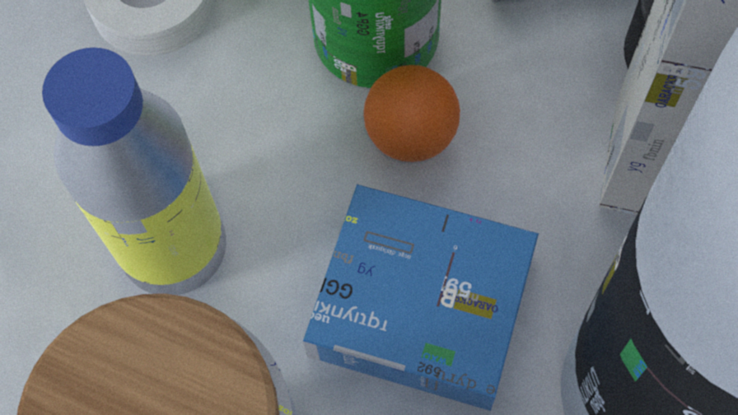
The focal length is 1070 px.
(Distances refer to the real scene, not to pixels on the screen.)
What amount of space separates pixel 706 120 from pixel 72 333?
18.2 cm

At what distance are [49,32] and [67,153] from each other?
0.18 m

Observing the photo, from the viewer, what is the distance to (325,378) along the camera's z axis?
45.0 cm

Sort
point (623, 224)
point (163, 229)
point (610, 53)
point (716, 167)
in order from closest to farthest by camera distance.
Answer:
point (716, 167), point (163, 229), point (623, 224), point (610, 53)

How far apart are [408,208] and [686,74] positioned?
0.13 m

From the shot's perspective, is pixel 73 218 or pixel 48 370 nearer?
pixel 48 370

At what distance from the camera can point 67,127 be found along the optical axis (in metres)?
0.34

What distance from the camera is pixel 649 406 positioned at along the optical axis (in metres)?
0.34

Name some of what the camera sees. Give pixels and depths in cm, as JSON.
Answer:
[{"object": "box", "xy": [422, 296], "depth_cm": 43.6}, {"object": "ball", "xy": [412, 114], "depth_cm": 45.3}, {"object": "bottle", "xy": [133, 173], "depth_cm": 36.8}]

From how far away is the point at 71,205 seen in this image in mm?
484

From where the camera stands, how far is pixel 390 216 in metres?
0.45

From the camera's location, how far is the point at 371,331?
0.43m

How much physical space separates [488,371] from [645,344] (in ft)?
0.39

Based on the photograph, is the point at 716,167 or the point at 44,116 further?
the point at 44,116

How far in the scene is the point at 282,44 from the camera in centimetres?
51.5

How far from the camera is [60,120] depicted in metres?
0.34

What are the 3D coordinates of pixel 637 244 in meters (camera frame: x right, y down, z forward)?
(0.076, 0.011, 0.303)

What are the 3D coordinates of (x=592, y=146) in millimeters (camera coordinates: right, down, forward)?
(102, -28, 489)
